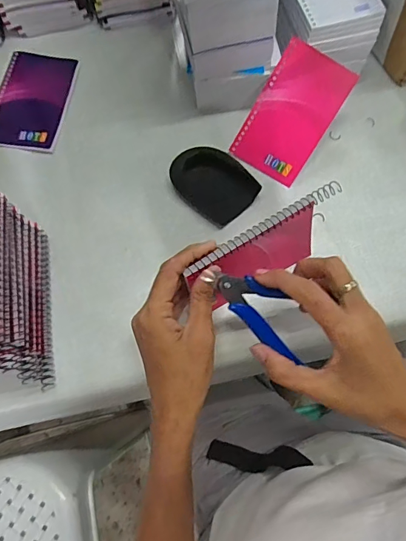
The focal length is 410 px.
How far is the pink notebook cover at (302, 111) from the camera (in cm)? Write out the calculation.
Edge pixels: (326, 55), (257, 170)
Actual span ≈ 14.3 cm
Span in the image = √((326 - 257)² + (170 - 55)²) = 134 px
Depth = focal length · actual span / span in the image = 410 · 14.3 / 134 = 43.8 cm
